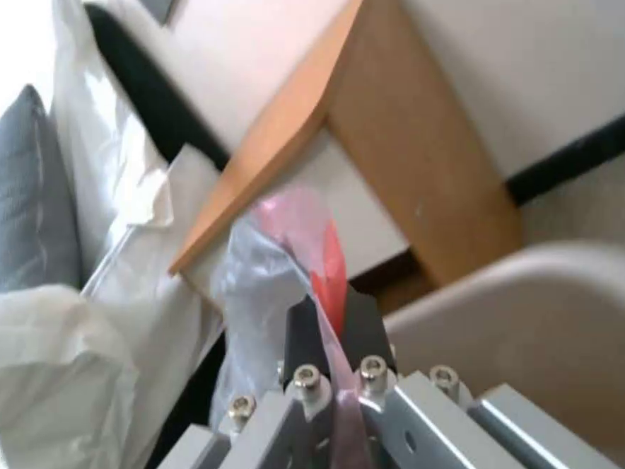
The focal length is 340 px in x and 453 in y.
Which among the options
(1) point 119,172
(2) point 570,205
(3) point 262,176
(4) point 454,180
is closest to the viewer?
(3) point 262,176

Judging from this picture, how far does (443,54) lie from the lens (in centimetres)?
56.9

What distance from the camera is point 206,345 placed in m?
0.63

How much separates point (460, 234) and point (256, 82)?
18.62 inches

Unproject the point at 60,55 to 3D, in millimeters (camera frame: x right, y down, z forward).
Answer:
(-501, -267, 669)

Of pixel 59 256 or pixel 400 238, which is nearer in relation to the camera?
pixel 400 238

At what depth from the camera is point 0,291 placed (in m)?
0.58

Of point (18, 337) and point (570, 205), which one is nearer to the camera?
point (18, 337)

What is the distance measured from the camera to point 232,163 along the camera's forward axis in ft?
2.13

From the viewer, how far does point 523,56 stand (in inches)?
21.00

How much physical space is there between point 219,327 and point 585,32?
0.69 m

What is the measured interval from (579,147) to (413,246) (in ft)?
1.35

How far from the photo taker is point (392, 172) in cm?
37.4

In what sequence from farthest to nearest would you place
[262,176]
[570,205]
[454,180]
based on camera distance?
1. [570,205]
2. [454,180]
3. [262,176]

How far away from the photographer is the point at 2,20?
32.74 inches

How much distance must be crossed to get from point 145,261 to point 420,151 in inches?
19.60

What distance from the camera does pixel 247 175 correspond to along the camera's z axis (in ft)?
1.36

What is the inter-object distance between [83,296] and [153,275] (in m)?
0.13

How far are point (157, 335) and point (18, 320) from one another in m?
0.20

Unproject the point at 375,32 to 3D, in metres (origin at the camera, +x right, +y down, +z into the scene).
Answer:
(0.080, -0.194, 0.439)

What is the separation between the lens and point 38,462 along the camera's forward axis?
16.42 inches

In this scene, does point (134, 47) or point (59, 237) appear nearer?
point (59, 237)

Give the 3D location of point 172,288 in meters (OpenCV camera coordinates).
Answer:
(-0.257, 0.075, 0.627)
